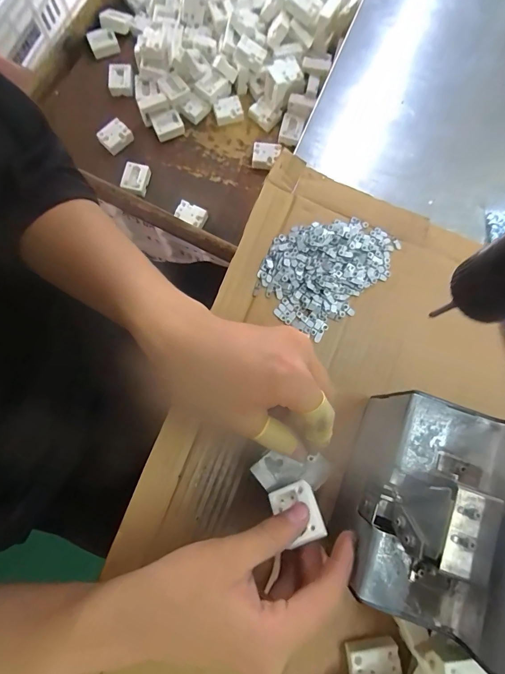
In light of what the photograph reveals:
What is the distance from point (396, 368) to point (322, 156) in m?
0.21

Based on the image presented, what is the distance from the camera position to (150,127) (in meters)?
0.49

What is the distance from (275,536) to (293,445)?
5.8 cm

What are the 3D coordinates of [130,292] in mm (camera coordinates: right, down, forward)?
(-85, -29, 245)

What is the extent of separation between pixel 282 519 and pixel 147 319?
0.510 ft

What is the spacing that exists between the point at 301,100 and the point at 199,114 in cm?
13.5

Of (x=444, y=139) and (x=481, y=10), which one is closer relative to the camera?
(x=444, y=139)

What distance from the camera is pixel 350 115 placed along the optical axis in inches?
14.31

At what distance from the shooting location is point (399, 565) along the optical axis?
18.9 centimetres

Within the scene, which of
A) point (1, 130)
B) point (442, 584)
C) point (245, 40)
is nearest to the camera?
point (442, 584)

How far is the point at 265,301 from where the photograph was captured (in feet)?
0.98

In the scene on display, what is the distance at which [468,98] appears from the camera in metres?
0.37

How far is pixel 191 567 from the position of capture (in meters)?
0.19

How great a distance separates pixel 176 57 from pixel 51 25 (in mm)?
327

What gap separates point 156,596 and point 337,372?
20.4 cm

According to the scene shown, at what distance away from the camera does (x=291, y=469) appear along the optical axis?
0.25 metres

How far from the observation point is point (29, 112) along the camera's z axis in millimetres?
283

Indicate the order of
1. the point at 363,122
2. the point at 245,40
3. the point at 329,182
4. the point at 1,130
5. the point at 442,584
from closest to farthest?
the point at 442,584 < the point at 1,130 < the point at 329,182 < the point at 363,122 < the point at 245,40

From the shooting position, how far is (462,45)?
0.38 m

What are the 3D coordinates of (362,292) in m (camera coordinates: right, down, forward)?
(0.095, -0.036, 0.304)

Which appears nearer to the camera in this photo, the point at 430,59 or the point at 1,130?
the point at 1,130

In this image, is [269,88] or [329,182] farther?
[269,88]

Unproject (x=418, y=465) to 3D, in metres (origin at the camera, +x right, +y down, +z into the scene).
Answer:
(0.099, 0.078, 0.202)
